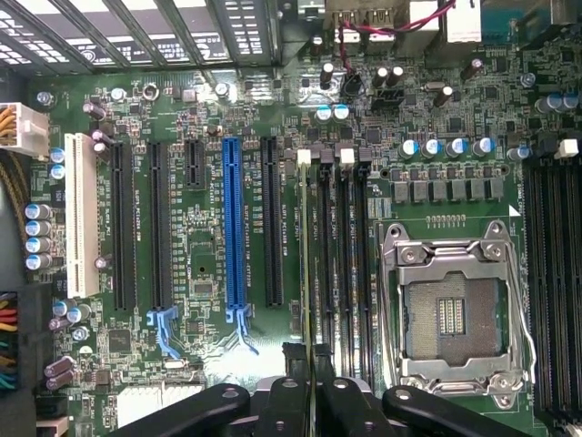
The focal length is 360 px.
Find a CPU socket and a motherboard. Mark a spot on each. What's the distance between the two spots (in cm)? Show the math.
CPU socket: pixel (457, 334), depth ≈ 19.2 cm
Motherboard: pixel (255, 211), depth ≈ 19.8 cm
Gap in the image plane ≈ 12.8 cm
Depth gap = 19.8 - 19.2 = 0.6 cm
Total distance = sqrt(gap in the image plane^2 + depth gap^2) = sqrt(12.8^2 + 0.6^2) = 12.8 cm
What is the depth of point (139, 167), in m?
0.20
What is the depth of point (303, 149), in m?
0.20
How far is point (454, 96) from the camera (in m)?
0.20
